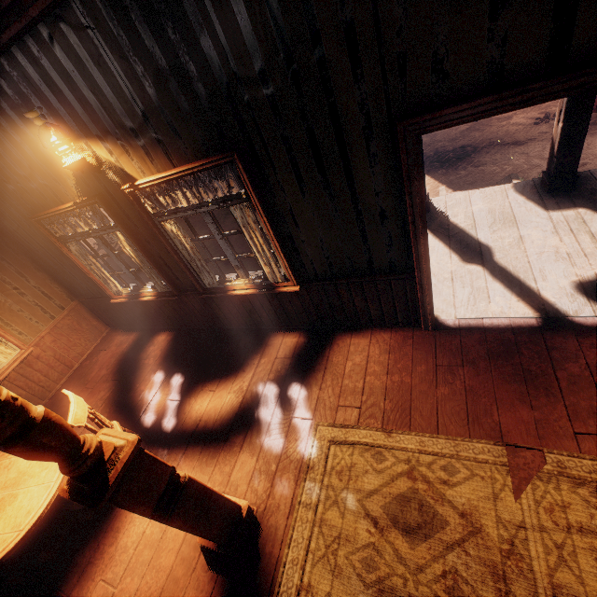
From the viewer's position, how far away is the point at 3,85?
9.38 ft

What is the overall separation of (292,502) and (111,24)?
4.18 metres

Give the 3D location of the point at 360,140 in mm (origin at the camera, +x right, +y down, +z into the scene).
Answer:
(486, -1238, 2338)

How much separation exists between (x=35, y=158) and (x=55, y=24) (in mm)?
1622

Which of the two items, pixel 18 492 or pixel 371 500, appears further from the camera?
pixel 18 492

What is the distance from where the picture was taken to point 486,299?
11.6 ft

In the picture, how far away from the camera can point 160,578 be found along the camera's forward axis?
267 cm

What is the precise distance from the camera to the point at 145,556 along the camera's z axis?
284cm

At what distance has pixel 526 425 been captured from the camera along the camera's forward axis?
2.54 metres

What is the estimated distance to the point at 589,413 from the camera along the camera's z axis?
2.45 meters

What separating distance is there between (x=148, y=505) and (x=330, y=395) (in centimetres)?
202

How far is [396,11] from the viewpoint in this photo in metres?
1.78

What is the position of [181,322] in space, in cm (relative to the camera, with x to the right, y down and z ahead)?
(-202, 41, 516)

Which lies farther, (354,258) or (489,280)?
(489,280)

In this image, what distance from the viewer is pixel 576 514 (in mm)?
2059

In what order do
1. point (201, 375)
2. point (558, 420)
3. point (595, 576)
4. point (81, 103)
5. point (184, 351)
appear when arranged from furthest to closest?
point (184, 351) > point (201, 375) > point (81, 103) > point (558, 420) > point (595, 576)

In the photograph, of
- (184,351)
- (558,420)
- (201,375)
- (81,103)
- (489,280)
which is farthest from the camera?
(184,351)

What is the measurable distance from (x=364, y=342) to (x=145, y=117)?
3279 mm

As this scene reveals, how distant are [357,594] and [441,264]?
12.1 feet

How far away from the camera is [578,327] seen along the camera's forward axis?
297cm

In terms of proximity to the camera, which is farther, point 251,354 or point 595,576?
point 251,354

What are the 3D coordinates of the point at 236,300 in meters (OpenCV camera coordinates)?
(-0.88, 0.03, 4.26)

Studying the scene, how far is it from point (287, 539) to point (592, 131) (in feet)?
33.7
